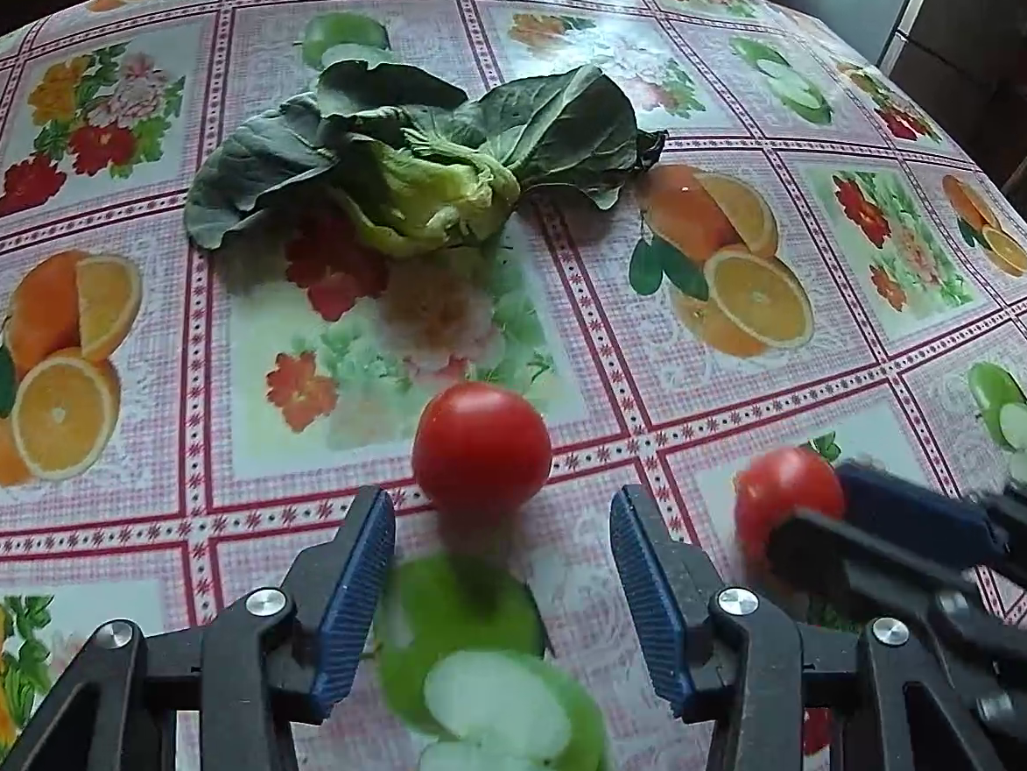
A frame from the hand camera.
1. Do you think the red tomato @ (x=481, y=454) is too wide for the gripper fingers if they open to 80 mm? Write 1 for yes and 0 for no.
0
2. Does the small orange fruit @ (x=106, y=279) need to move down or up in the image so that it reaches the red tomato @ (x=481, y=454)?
down
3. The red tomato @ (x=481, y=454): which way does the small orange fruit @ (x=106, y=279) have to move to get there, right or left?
right
